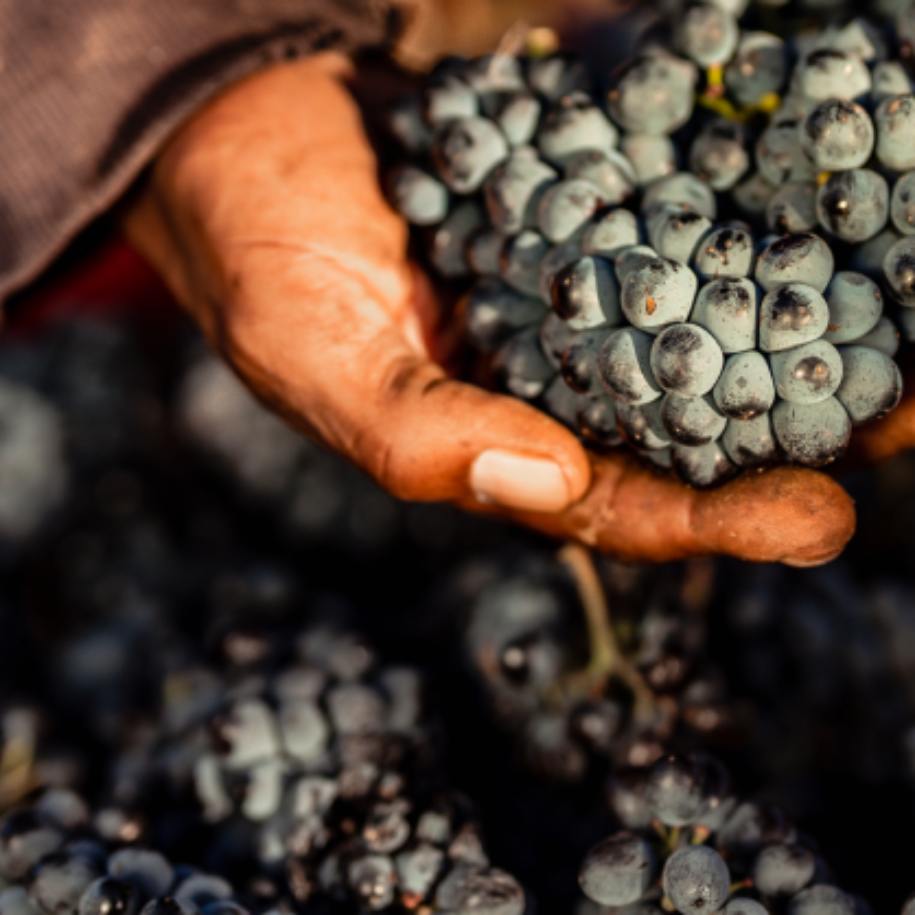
Seen from the camera, the grape stem near <605, 638> lies at a depth of 16.9 inches.
The sleeve cuff near <64, 33> is at a depth of 17.5 inches.
